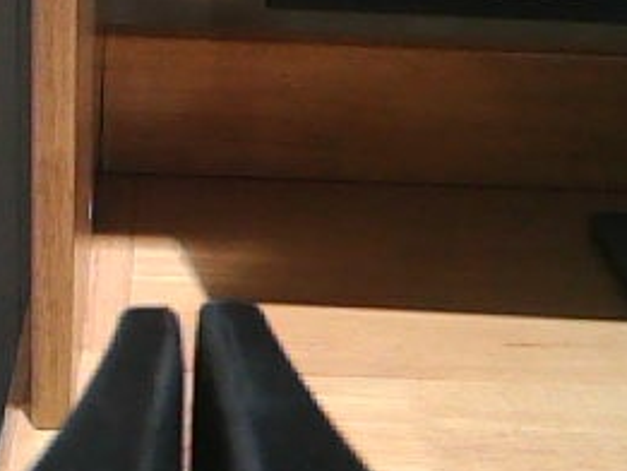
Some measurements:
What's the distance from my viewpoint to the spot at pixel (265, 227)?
60.8cm
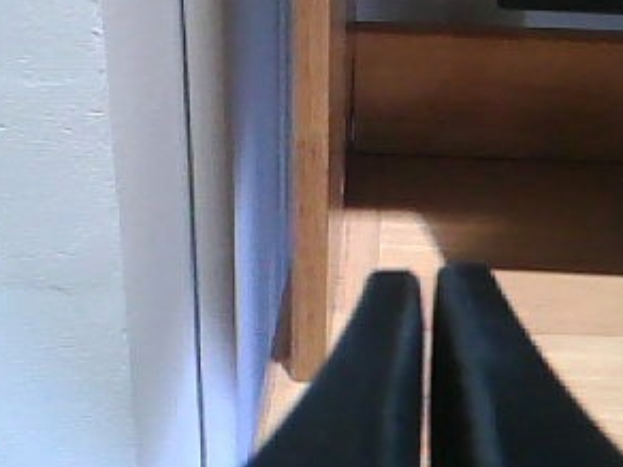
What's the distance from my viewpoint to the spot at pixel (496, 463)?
8.1cm
